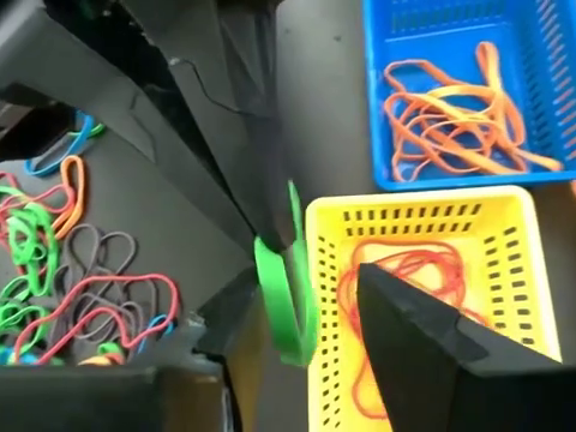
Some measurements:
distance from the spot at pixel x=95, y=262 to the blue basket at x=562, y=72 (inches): 13.4
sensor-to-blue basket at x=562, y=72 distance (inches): 8.9
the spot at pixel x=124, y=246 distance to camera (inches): 12.0
